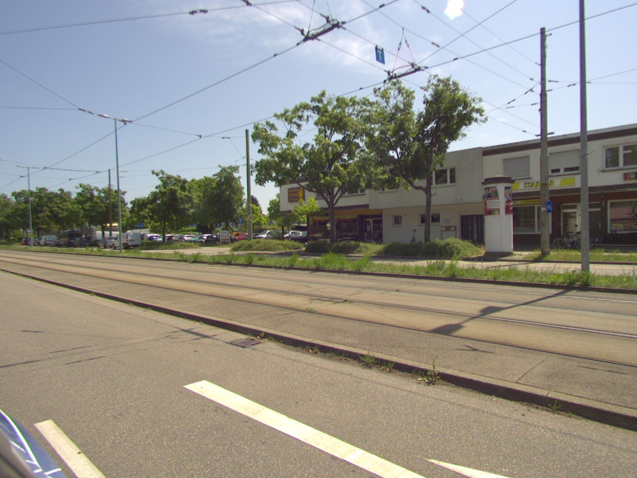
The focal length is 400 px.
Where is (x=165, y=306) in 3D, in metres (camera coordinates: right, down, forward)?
(-3.34, 1.44, 8.92)

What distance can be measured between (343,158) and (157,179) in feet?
96.8

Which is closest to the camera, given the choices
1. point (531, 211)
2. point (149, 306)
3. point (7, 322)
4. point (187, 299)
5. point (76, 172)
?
point (7, 322)

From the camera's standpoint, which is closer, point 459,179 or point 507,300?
point 507,300

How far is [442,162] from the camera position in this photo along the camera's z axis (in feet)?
88.4

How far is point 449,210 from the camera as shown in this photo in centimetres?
3145

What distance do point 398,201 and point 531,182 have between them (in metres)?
10.3

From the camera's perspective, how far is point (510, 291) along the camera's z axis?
30.4 feet

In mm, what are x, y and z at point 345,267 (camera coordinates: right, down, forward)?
(977, 977, 14150)

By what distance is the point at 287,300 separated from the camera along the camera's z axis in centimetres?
900

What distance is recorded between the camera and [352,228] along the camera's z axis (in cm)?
4575

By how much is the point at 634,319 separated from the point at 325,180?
72.5 feet

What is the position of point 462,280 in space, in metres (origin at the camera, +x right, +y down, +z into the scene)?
(4.01, 1.11, 10.93)

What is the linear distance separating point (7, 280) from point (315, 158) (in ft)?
54.4

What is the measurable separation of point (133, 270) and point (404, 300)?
565 inches

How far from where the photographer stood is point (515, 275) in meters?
10.4

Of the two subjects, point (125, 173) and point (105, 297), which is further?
point (125, 173)

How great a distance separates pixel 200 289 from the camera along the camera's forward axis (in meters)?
11.6

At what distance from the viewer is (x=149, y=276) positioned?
15548 millimetres

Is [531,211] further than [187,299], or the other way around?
[531,211]

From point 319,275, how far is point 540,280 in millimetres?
7064

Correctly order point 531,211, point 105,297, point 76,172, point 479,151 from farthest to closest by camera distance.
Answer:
1. point 531,211
2. point 479,151
3. point 76,172
4. point 105,297

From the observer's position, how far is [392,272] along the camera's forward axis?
1306cm
